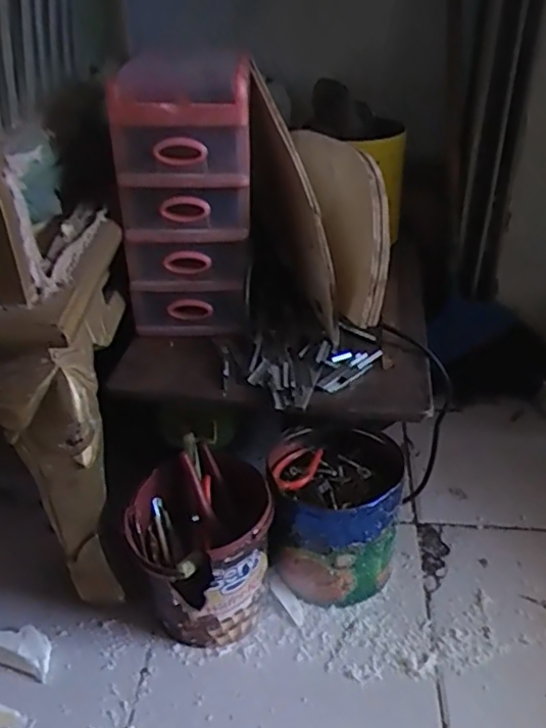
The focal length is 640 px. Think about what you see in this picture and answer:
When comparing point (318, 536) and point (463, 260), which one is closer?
point (318, 536)

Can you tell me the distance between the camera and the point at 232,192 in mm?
650

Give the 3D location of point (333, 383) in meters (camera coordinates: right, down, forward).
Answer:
(0.061, 0.020, 0.647)

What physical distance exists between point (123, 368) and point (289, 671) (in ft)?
1.167

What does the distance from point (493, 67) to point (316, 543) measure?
653mm

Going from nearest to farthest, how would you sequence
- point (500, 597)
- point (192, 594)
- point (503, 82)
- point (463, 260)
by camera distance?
point (192, 594) < point (500, 597) < point (503, 82) < point (463, 260)

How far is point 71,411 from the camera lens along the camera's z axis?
0.521 meters

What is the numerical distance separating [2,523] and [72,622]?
19.2 centimetres

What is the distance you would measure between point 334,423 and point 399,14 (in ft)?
2.378

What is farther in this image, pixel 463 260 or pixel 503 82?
pixel 463 260

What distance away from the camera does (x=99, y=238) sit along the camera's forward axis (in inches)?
23.83

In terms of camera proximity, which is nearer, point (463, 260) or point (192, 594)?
point (192, 594)

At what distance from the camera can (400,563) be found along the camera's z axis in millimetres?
749

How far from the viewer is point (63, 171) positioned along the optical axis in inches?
25.60

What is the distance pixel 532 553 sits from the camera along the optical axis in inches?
29.90

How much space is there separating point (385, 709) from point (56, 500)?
1.225 feet

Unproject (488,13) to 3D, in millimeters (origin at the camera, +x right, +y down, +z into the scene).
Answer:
(283, -460, 842)

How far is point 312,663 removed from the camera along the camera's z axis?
25.50 inches

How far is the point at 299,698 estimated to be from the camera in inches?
24.28

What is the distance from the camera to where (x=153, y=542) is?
0.667 meters

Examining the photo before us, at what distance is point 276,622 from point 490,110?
2.337 ft

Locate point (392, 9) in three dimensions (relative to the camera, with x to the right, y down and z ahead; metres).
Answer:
(0.194, -0.574, 1.042)

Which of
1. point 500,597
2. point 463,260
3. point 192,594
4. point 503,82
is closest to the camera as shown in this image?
point 192,594
